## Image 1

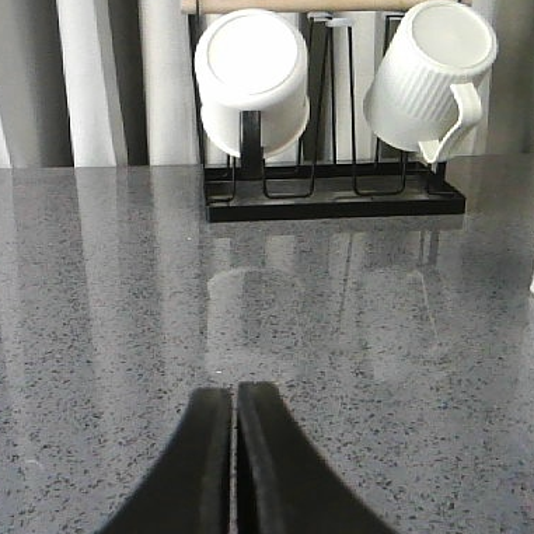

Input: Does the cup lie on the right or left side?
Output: right
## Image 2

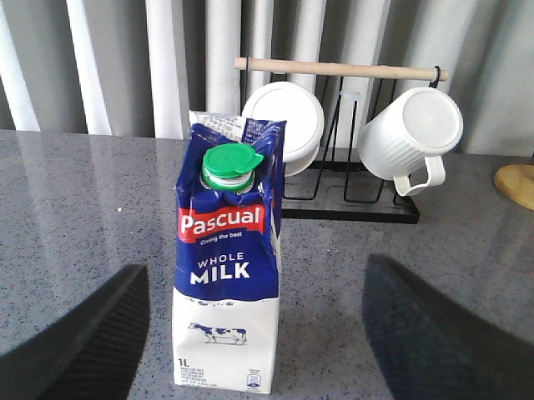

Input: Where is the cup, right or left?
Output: right
